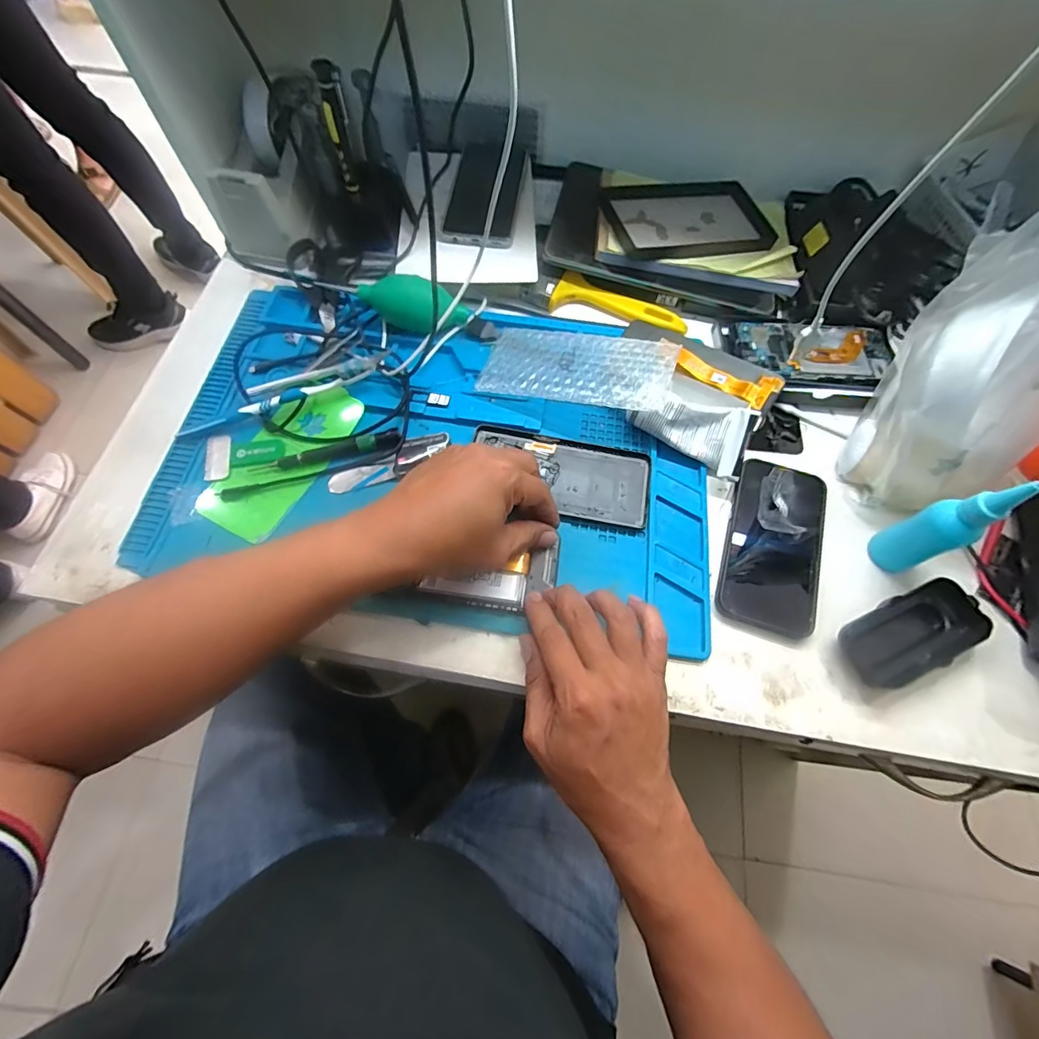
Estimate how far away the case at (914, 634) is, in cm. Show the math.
Edge pixels: (846, 667), (978, 603)
Actual size across the line of sight ~ 11.2 cm
Size in pixels = sqrt((978 - 846)**2 + (667 - 603)**2) = 147 px
Focal length ~ 470 px
Distance = focal length * actual size / size in pixels = 470 * 11.2 / 147 = 35.8 cm
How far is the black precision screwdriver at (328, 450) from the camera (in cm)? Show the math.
Edge pixels: (273, 462), (402, 437)
Actual size across the line of sight ~ 11.6 cm
Size in pixels = sqrt((402 - 273)**2 + (462 - 437)**2) = 131 px
Distance = focal length * actual size / size in pixels = 470 * 11.6 / 131 = 41.6 cm
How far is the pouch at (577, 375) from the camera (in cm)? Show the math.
Edge pixels: (487, 358), (673, 379)
Actual size across the line of sight ~ 17.3 cm
Size in pixels = sqrt((673 - 487)**2 + (379 - 358)**2) = 187 px
Distance = focal length * actual size / size in pixels = 470 * 17.3 / 187 = 43.5 cm
